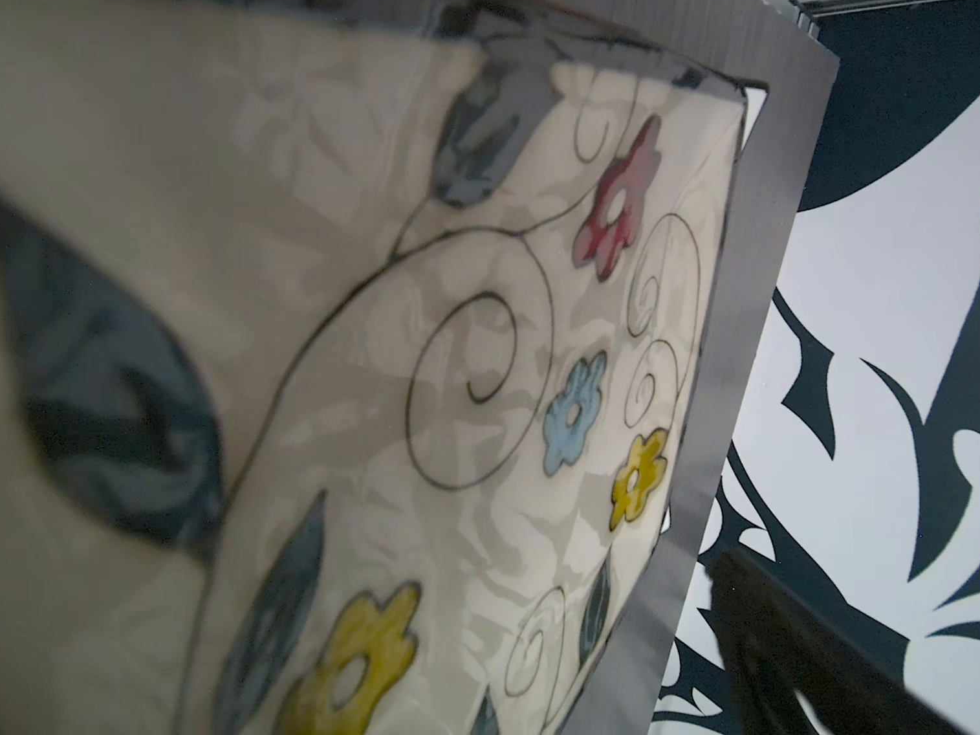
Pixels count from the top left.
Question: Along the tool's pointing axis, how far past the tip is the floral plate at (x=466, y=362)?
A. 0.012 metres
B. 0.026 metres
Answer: B

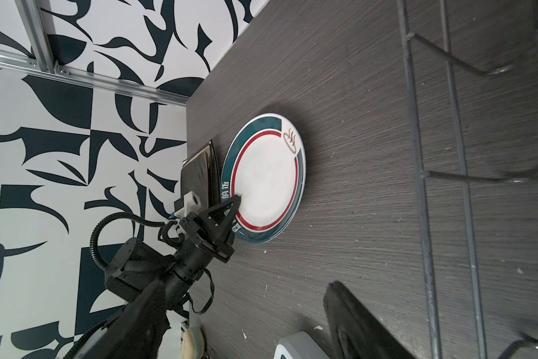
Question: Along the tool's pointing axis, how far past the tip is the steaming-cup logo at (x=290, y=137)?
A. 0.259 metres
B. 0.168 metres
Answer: A

